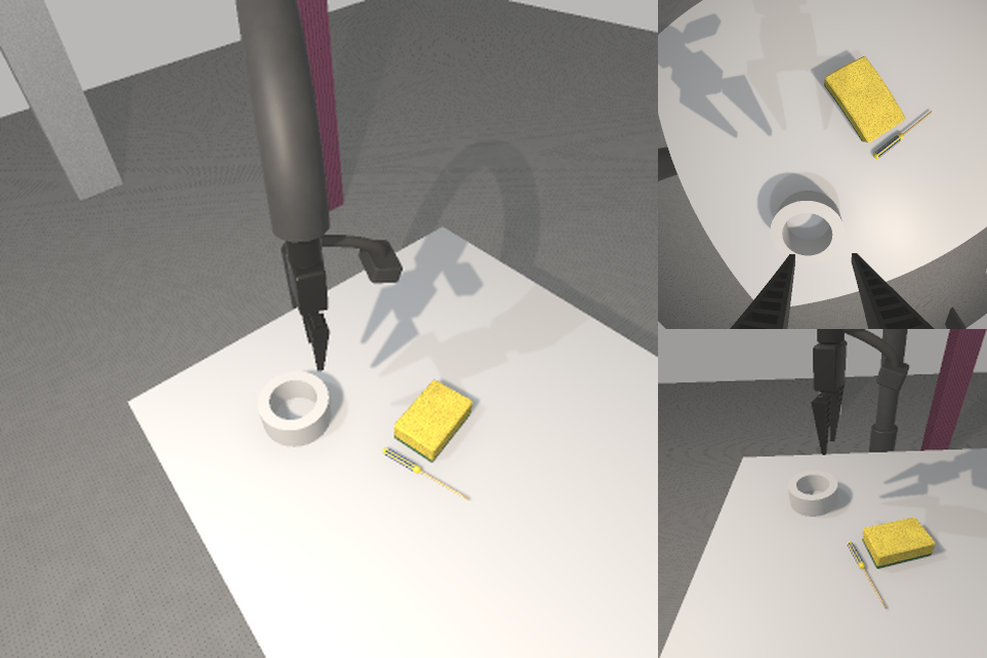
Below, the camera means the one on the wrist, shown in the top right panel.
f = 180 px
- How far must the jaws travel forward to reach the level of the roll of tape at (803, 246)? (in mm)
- Around 139 mm
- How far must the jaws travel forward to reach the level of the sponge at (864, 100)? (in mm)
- Around 116 mm
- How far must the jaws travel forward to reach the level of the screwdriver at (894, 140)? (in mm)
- Around 142 mm
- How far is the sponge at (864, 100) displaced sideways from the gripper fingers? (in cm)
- Right: 6.2 cm
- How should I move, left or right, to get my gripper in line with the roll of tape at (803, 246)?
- Left
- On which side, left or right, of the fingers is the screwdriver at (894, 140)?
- Right
